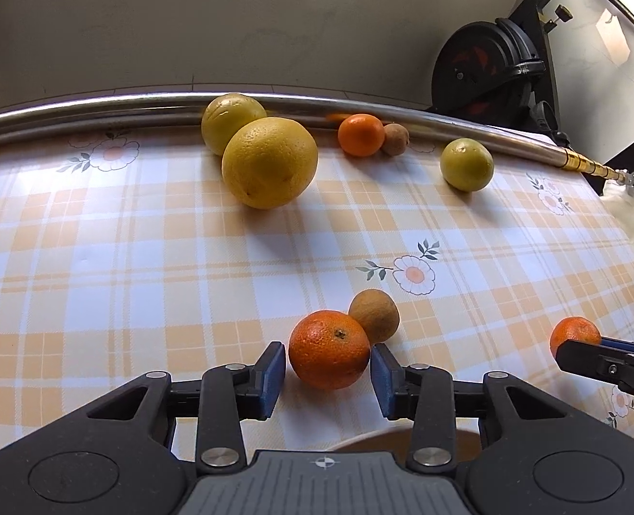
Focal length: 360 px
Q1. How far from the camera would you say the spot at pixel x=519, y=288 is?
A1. 245 mm

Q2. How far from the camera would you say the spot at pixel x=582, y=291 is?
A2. 266 mm

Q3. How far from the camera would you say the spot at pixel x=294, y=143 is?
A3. 197 mm

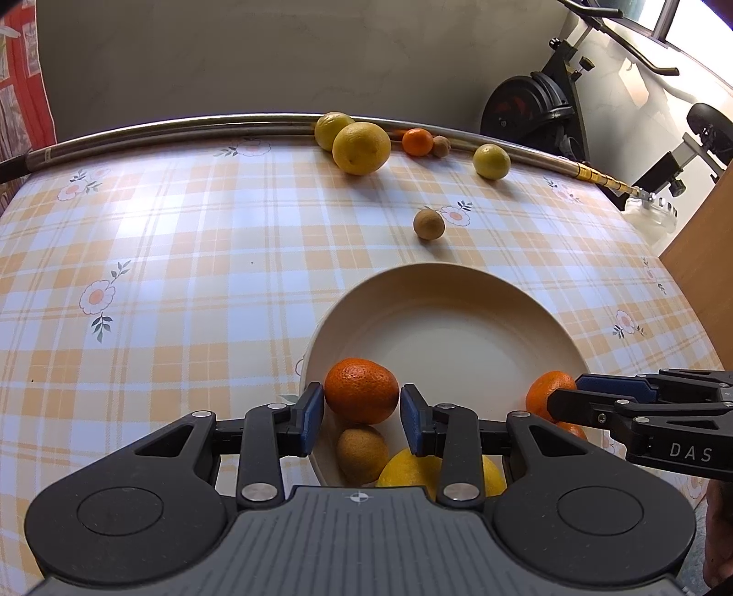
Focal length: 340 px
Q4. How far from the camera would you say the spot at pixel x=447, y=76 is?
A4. 1186 mm

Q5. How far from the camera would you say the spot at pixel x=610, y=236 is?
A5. 389 mm

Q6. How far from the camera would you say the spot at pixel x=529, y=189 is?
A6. 401 mm

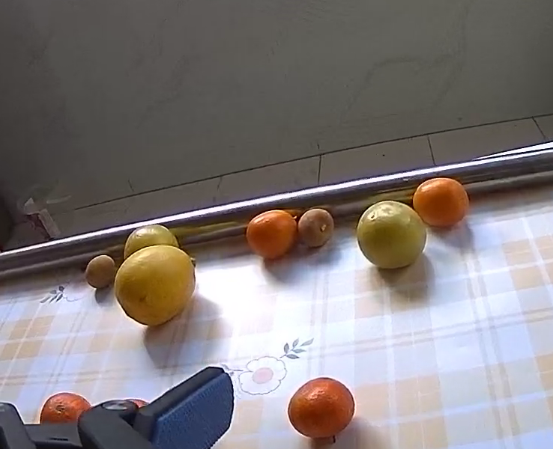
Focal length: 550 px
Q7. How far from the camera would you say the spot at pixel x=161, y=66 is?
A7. 1454 mm

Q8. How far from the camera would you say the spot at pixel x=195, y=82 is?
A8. 1470 mm

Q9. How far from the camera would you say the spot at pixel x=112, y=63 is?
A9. 1463 mm

